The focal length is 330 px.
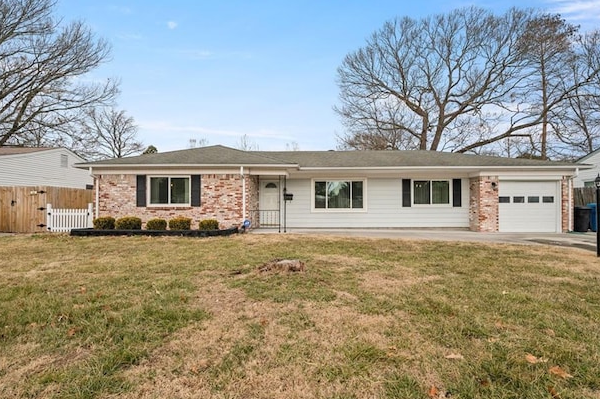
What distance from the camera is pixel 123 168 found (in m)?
11.9

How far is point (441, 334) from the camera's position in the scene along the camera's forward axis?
2.98 m

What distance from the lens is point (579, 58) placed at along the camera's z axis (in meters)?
20.9

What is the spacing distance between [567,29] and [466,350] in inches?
1067

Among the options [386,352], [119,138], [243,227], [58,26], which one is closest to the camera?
[386,352]

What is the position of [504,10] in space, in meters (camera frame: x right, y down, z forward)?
(13.47, -12.45, 22.00)

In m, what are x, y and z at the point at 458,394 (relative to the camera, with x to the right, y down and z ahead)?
(1.01, 1.24, 2.10)

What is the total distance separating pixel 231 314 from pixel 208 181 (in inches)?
351

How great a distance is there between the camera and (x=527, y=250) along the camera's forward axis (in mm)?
7588

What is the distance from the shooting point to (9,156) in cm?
1602

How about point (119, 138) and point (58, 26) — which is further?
point (119, 138)

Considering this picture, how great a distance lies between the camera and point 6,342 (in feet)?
9.35

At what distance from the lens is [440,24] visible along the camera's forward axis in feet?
76.4

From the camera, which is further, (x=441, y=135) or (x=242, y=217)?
(x=441, y=135)

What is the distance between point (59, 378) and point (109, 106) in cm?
2821

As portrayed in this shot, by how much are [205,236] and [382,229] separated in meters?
6.70

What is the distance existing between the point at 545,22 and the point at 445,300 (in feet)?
84.4

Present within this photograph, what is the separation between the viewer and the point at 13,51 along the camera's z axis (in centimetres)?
2108

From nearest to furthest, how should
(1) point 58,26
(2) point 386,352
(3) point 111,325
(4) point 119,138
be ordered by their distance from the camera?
1. (2) point 386,352
2. (3) point 111,325
3. (1) point 58,26
4. (4) point 119,138

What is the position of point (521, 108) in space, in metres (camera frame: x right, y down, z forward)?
(15.15, -6.22, 22.78)

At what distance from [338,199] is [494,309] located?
32.2 ft

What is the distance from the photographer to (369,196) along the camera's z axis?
1336 cm

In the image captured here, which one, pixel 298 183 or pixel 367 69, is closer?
pixel 298 183
